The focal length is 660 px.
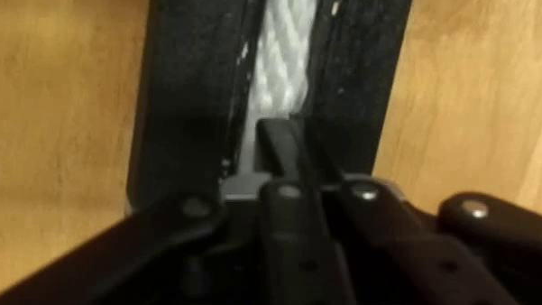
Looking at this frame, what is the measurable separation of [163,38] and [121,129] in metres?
0.073

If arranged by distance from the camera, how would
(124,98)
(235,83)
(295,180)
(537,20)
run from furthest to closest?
(537,20)
(124,98)
(235,83)
(295,180)

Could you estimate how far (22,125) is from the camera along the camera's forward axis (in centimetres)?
21.1

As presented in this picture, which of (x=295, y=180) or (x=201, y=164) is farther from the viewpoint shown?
(x=201, y=164)

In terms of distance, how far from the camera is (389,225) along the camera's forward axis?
12.1 centimetres

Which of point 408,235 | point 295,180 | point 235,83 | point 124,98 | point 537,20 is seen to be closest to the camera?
point 408,235

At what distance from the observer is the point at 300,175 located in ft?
0.462

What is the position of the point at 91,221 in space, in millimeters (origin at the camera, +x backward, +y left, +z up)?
(-233, 64, -25)

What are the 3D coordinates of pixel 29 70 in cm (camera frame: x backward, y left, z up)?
(-20.6, 7.8, 2.6)

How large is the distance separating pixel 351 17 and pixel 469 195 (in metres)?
0.060

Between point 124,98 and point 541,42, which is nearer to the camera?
point 124,98

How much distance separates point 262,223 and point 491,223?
0.132 feet

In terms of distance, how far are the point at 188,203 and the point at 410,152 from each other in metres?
0.162

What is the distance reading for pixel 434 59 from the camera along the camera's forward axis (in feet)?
0.834

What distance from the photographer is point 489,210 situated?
0.127m

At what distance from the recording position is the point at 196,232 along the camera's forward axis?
11.4 centimetres

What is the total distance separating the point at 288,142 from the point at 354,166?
0.122 feet

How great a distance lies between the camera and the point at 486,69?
0.263 metres

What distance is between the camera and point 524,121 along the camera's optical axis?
0.278m

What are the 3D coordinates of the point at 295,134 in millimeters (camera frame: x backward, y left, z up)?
(-160, -5, 5)

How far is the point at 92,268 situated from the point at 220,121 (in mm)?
74

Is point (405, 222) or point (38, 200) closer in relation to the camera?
point (405, 222)

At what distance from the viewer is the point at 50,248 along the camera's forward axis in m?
0.231
